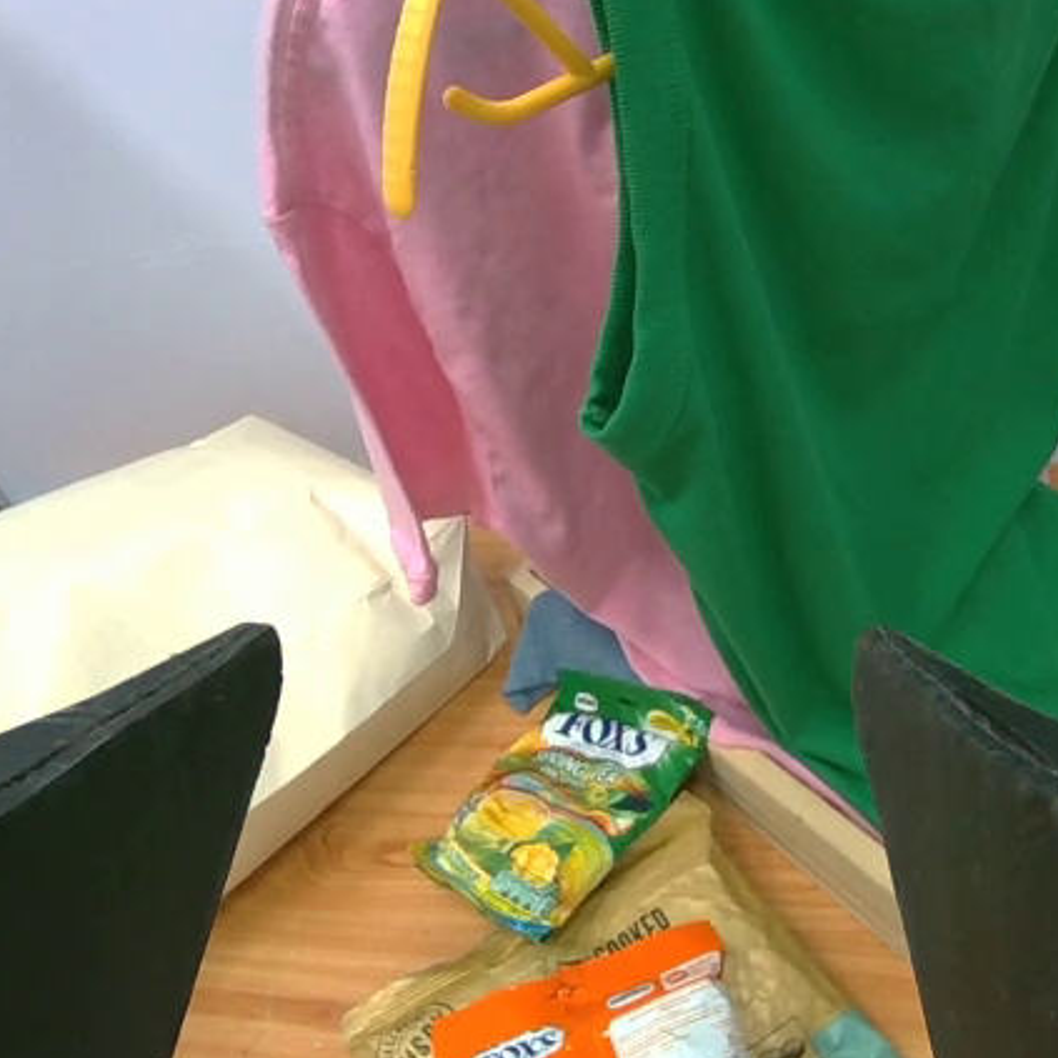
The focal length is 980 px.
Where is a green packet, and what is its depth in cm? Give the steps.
Position in the image: (586, 781)
Edge pixels: (474, 904), (656, 691)
Size in pixels = √((656 - 474)² + (904 - 691)²) = 280 px
Actual size ≈ 15.1 cm
Depth = focal length · actual size / size in pixels = 980 · 15.1 / 280 = 52.9 cm
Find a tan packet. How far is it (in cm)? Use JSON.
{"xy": [674, 879], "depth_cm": 47.9}
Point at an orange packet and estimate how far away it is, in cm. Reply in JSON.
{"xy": [624, 1041], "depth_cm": 40.9}
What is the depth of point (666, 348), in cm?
31.7
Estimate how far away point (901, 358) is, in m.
0.405
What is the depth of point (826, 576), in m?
0.427
